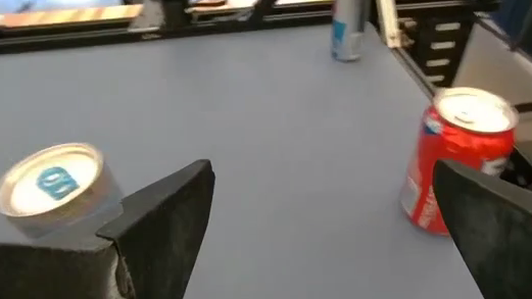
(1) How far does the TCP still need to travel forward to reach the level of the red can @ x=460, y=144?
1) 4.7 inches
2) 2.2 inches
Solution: 1) 4.7 inches
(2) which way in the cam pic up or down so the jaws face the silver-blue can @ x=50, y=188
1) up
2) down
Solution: 2) down
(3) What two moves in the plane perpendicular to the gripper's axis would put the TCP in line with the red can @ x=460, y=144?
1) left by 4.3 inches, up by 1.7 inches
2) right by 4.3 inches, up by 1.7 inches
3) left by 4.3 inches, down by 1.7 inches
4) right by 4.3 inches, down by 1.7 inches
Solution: 4) right by 4.3 inches, down by 1.7 inches
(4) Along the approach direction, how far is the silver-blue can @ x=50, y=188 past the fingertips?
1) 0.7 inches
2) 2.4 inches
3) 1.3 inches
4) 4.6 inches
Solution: 2) 2.4 inches
